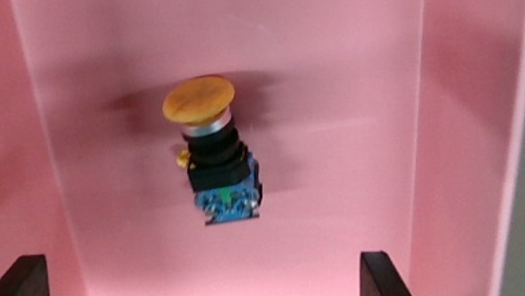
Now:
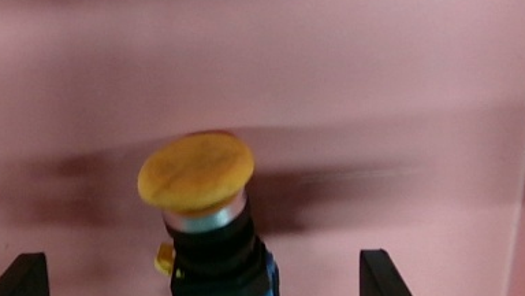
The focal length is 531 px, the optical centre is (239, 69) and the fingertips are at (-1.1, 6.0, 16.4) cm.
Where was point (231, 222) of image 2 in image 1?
[222, 128]
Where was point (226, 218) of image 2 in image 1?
[218, 126]
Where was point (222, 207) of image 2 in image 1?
[215, 119]
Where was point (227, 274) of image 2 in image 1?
[222, 163]
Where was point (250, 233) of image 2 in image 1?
[236, 137]
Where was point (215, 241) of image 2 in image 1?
[213, 141]
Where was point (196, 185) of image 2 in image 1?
[198, 107]
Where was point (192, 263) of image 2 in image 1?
[199, 157]
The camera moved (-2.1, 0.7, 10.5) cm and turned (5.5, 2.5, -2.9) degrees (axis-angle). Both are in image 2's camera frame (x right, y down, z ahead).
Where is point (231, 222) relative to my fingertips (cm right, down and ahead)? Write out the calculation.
In image 1: (222, 128)
Lens distortion: small
Corrected for the turn = (222, 128) rotated by (-5.5, -2.5, 2.9) degrees = (194, 179)
Shift in y = 179 − 222 = -43 px
Pixels from centre = 179 − 69 = 110 px
Depth = (focal length × move down − pixels from centre × move ahead) ÷ shift = (531 × 0.7 − 110 × 10.5) ÷ (-43) = (371.7 − 1155) ÷ (-43) = -783.3 ÷ (-43) = 18.2 cm
Right of the camera = (x − centre x) × depth ÷ focal length = (231 − 239) × 18.2 ÷ 531 = -0.3 cm
Down from the camera = (y − centre y) × depth ÷ focal length = (222 − 69) × 18.2 ÷ 531 = 5.2 cm
Offset = (right, down, depth) − fingertips = (-0.3, 5.2, 18.2) − (-1.1, 6.0, 16.4) = (0.8, -0.8, 1.8) cm
Between the fingers? no
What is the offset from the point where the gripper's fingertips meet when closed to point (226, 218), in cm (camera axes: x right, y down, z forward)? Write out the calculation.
In image 1: (218, 126)
Lens distortion: small
Corrected for the turn = (218, 126) rotated by (-5.5, -2.5, 2.9) degrees = (190, 177)
Shift in y = 177 − 218 = -41 px
Pixels from centre = 177 − 69 = 108 px
Depth = (focal length × move down − pixels from centre × move ahead) ÷ shift = (531 × 0.7 − 108 × 10.5) ÷ (-41) = (371.7 − 1134) ÷ (-41) = -762.3 ÷ (-41) = 18.6 cm
Right of the camera = (x − centre x) × depth ÷ focal length = (226 − 239) × 18.6 ÷ 531 = -0.5 cm
Down from the camera = (y − centre y) × depth ÷ focal length = (218 − 69) × 18.6 ÷ 531 = 5.2 cm
Offset = (right, down, depth) − fingertips = (-0.5, 5.2, 18.6) − (-1.1, 6.0, 16.4) = (0.6, -0.8, 2.2) cm
Between the fingers? no
